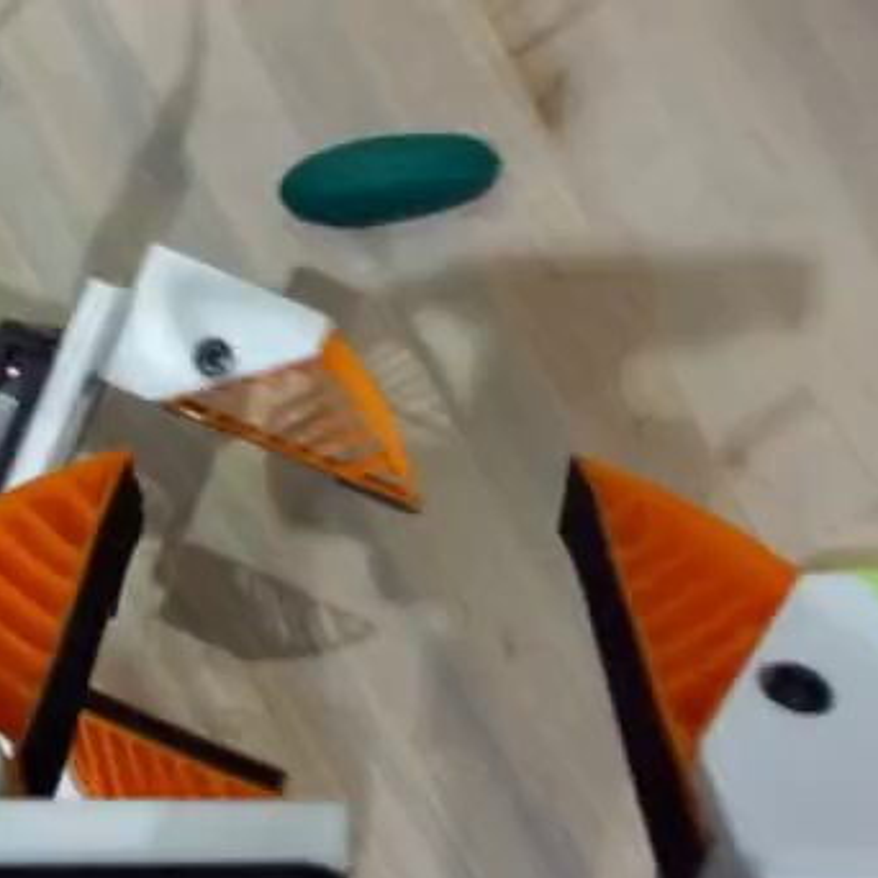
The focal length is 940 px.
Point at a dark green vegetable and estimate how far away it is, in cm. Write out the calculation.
Position in the image: (388, 178)
Opposite edges: (281, 197), (498, 160)
Size in the image = sqrt((498 - 281)^2 + (197 - 160)^2) = 220 px
Actual size ≈ 9.3 cm
Depth = focal length * actual size / size in the image = 940 * 9.3 / 220 = 39.7 cm
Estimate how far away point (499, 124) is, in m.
0.394
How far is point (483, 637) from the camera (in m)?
0.437
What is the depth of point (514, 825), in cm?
45.1
